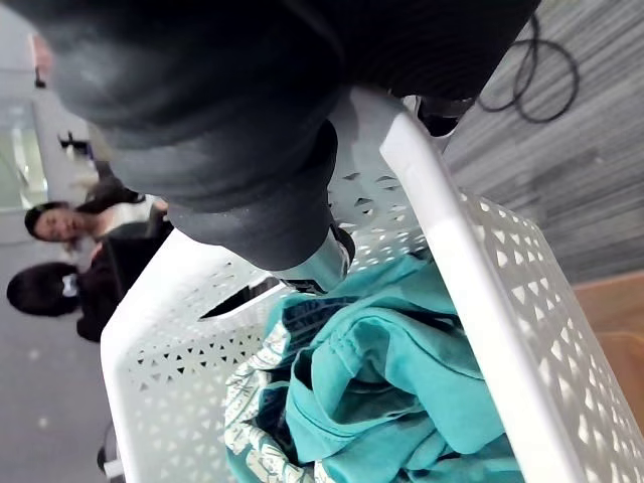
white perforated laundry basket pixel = (452, 221)
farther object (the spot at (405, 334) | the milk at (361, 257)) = not in this picture
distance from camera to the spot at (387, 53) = 0.063 m
